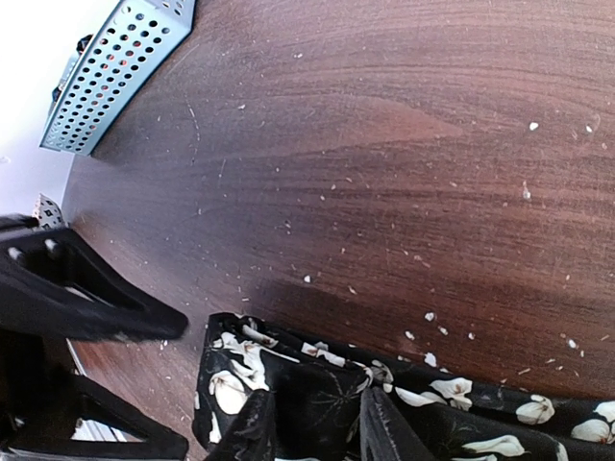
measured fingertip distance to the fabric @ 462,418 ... 45 millimeters
